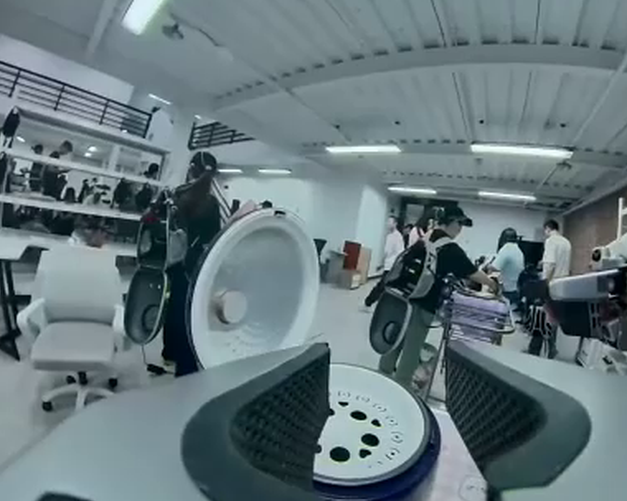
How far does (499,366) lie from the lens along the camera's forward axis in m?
0.060

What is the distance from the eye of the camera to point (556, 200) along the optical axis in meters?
3.233

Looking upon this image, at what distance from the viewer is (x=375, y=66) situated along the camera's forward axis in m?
1.860

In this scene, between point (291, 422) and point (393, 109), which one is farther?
point (393, 109)

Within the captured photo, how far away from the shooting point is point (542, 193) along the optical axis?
3.320 meters

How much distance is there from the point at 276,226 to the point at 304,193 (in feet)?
15.711

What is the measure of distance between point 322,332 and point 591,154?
4483 mm

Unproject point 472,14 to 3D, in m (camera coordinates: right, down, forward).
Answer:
(0.995, -1.655, 1.034)

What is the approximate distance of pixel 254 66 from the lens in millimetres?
2211

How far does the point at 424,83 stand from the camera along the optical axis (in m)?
2.040

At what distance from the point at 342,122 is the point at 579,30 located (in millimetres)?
3168

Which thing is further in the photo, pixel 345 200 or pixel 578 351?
pixel 345 200

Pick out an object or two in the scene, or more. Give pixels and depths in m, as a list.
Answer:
- tray [360,417]: 0.366 m

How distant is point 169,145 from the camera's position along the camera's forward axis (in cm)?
316.8

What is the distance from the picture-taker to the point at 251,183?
533.9cm

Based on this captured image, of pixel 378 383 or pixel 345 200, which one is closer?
pixel 378 383

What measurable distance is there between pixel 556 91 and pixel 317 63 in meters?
2.457

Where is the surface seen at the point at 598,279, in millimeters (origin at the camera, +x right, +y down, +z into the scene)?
(314, 45, 168)
